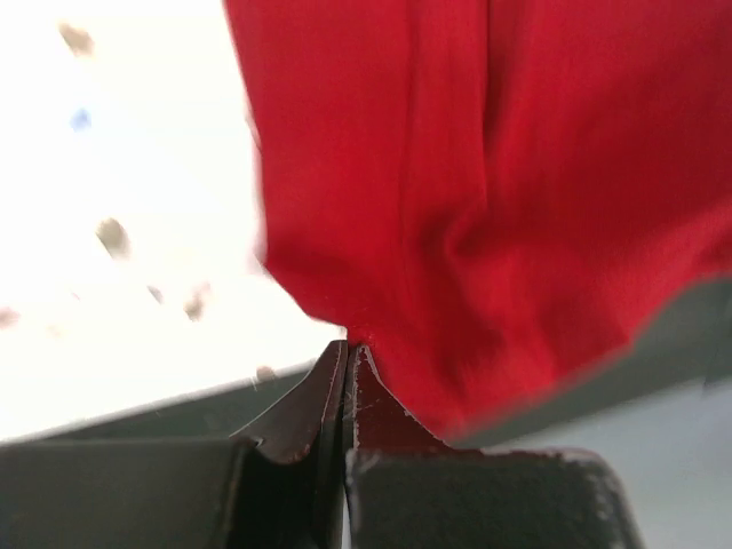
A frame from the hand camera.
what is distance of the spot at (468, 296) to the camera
20 cm.
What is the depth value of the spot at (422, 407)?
21 cm.
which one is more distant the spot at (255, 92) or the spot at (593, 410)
The spot at (593, 410).
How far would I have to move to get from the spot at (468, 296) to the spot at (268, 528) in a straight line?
16 cm.
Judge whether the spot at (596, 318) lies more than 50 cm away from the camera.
No.
